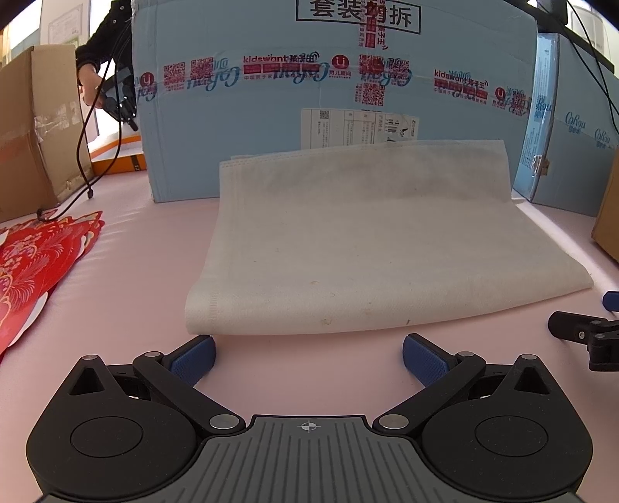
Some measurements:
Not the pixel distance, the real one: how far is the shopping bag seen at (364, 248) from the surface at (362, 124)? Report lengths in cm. roughly 14.0 cm
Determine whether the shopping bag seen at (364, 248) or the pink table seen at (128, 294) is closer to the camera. the pink table
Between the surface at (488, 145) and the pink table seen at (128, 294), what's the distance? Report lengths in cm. roughly 40.4 cm
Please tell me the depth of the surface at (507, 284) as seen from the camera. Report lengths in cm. roughly 18.4 cm
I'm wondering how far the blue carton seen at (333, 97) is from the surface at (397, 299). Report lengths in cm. roughly 21.1 cm
